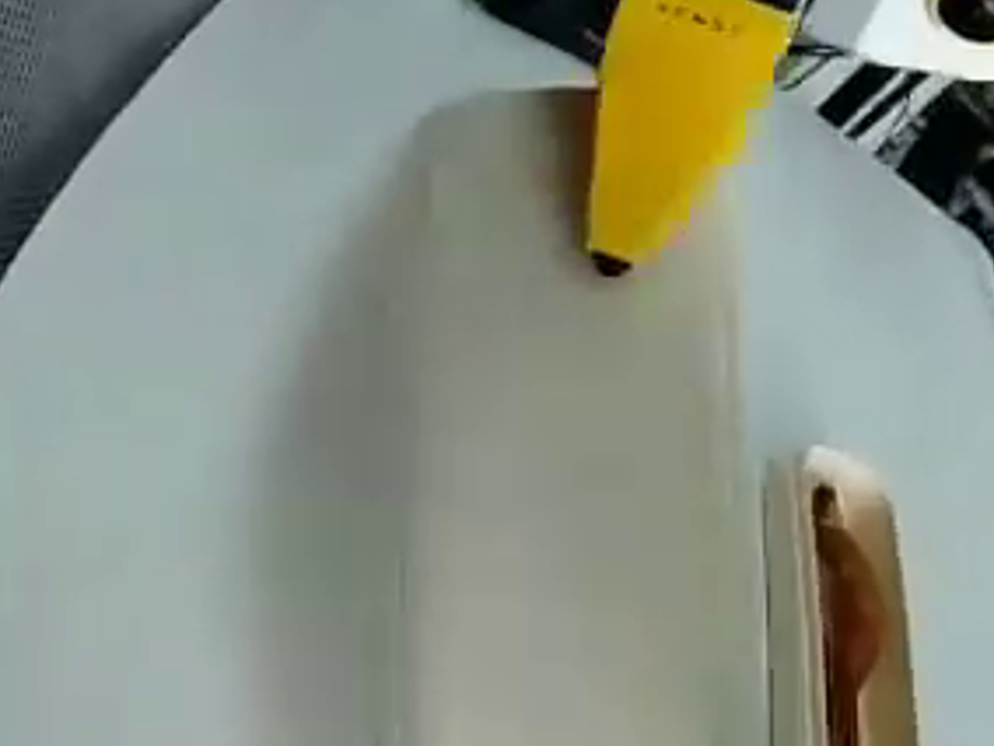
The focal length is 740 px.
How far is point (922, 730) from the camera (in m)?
0.256
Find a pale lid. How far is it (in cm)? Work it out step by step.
Pixel: (575, 712)
Edges: (390, 703), (761, 703)
Size in the image = 761 - 390 = 371 px
Physical size: about 5.1 cm
Distance from the camera = focal length * physical size / size in the image = 740 * 5.1 / 371 = 10.2 cm
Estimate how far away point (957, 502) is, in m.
0.344
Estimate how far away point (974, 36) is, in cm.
14.3
